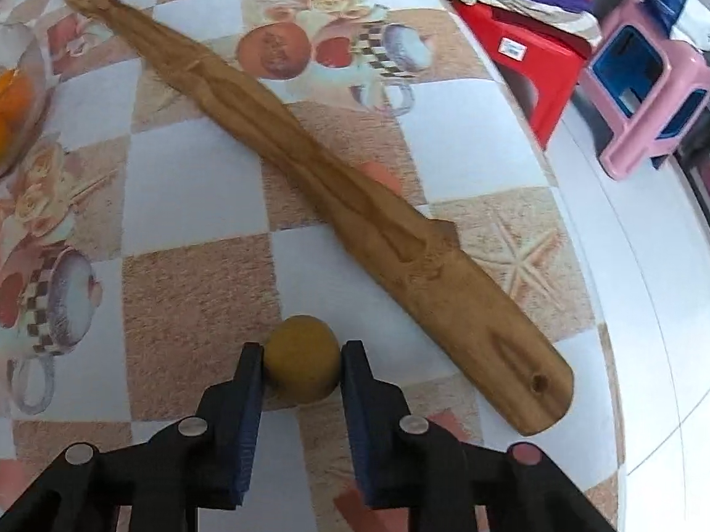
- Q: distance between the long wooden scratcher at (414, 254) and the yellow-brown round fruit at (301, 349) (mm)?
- around 53 mm
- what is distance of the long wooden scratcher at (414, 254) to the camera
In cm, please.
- around 13.0 cm
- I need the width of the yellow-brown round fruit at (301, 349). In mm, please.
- around 23 mm
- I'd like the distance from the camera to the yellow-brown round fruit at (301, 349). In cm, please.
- around 11.0 cm
